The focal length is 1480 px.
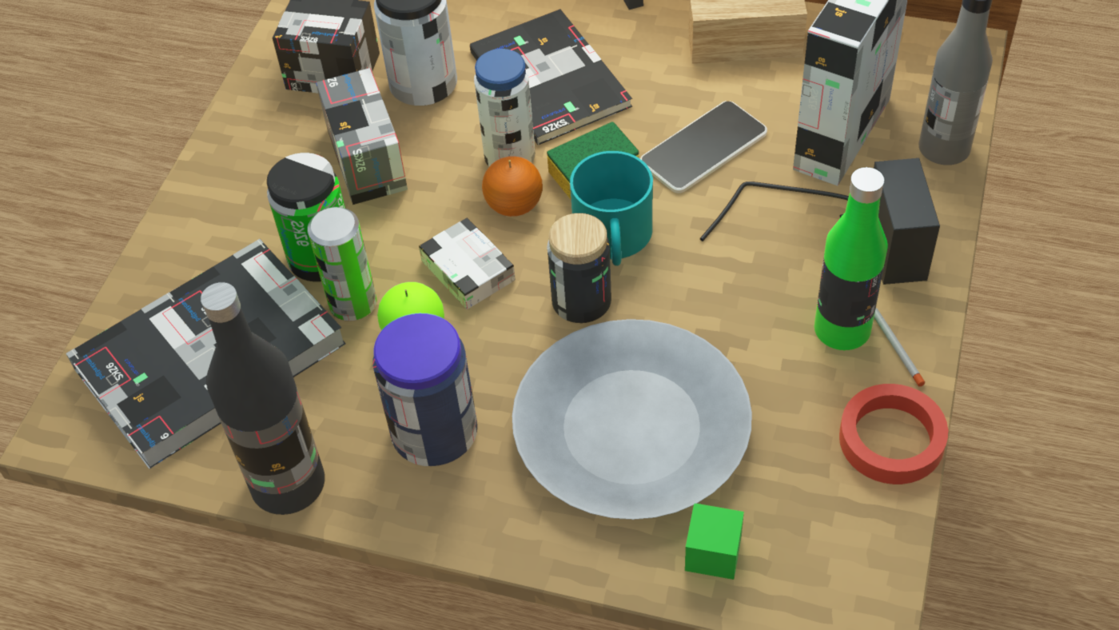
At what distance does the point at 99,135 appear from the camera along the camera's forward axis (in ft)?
10.14

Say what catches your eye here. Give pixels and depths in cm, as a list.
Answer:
- jar (299, 203): 154.7 cm

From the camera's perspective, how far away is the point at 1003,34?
1841 millimetres

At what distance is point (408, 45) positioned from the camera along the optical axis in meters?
1.73

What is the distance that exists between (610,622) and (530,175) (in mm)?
960

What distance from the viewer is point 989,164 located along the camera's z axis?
291.9 centimetres

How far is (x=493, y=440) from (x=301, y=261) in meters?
0.30

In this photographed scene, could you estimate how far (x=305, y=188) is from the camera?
1.55 m

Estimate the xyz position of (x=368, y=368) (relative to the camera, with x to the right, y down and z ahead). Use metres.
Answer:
(-0.202, 0.056, 1.576)

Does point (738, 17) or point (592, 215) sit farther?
point (738, 17)

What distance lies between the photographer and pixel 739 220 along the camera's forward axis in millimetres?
1677

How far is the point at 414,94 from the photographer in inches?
70.58

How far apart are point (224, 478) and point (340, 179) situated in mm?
415

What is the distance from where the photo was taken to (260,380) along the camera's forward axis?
131.7cm

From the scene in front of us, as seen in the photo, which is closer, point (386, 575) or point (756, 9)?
point (756, 9)

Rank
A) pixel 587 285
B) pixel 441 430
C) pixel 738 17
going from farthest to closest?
pixel 738 17 → pixel 587 285 → pixel 441 430

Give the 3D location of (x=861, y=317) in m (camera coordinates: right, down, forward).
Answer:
(0.309, 0.003, 1.518)

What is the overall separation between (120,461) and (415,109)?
56.7 centimetres
